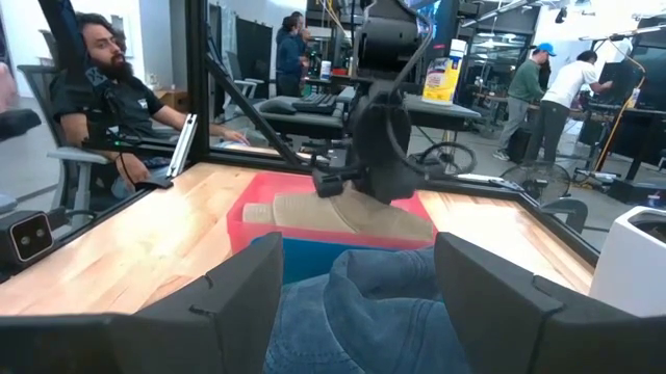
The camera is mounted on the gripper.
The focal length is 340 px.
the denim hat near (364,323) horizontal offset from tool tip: 1.3 cm right
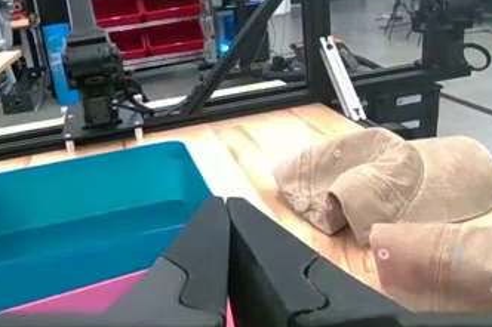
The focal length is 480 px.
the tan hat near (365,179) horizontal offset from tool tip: 14.1 cm right
